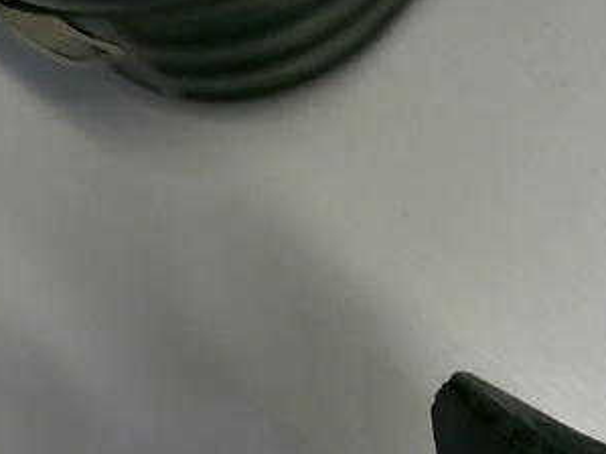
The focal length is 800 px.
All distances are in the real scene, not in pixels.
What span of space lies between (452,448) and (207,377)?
107 millimetres

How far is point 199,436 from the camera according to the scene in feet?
0.751

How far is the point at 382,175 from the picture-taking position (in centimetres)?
24.1

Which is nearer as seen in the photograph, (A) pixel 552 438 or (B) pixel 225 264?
(A) pixel 552 438

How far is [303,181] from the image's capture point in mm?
243

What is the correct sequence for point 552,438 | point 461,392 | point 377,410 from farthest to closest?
point 377,410
point 461,392
point 552,438

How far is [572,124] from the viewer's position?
240 mm

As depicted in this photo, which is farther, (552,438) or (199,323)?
(199,323)

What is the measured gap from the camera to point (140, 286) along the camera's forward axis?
0.239m

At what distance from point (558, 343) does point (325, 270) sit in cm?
6.6

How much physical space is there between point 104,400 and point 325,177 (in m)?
0.094

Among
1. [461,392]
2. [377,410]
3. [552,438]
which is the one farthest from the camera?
[377,410]

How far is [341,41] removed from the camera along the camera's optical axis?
228 millimetres

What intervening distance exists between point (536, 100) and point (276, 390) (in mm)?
112

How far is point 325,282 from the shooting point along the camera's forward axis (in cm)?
23.6

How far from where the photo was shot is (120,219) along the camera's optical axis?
0.245 meters

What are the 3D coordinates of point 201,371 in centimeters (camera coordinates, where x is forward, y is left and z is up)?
(23.3, 3.1, -4.3)

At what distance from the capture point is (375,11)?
227 mm

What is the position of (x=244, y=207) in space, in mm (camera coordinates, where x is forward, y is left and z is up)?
(242, 19, 6)

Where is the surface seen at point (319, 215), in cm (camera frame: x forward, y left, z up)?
(24.0, -0.3, 0.3)

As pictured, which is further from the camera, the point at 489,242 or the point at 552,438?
the point at 489,242
